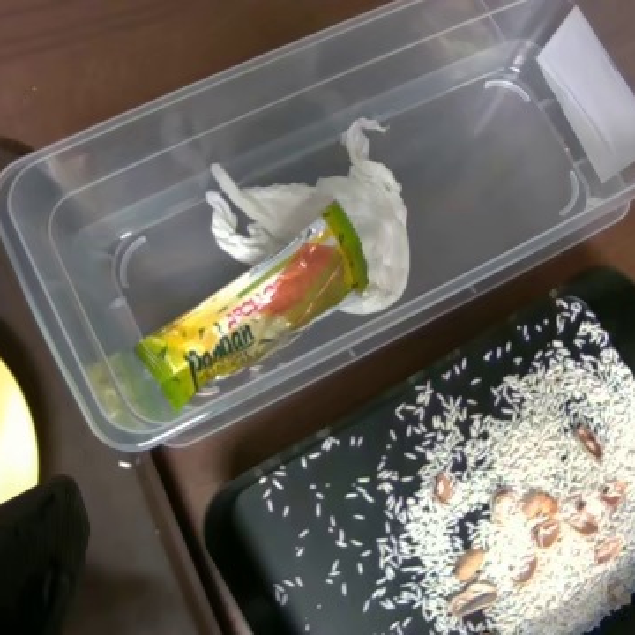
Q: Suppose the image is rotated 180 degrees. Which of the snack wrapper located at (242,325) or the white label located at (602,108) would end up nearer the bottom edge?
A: the white label
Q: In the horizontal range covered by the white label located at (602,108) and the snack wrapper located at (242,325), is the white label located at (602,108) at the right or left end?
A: right
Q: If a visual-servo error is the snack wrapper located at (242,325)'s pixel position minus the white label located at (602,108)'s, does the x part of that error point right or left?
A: left
